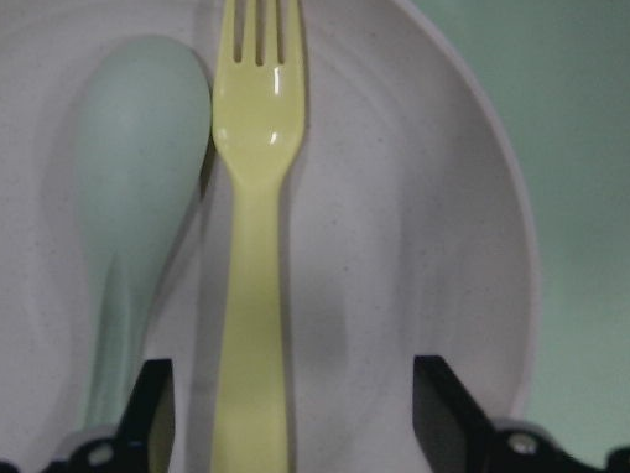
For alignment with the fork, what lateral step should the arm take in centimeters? 0.9 cm left
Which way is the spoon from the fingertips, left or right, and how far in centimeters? 3.8 cm left
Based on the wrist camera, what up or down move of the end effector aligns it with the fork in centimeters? 8.3 cm up
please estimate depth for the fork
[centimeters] approx. 15.4 cm
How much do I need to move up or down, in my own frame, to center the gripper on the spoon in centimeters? 7.2 cm up
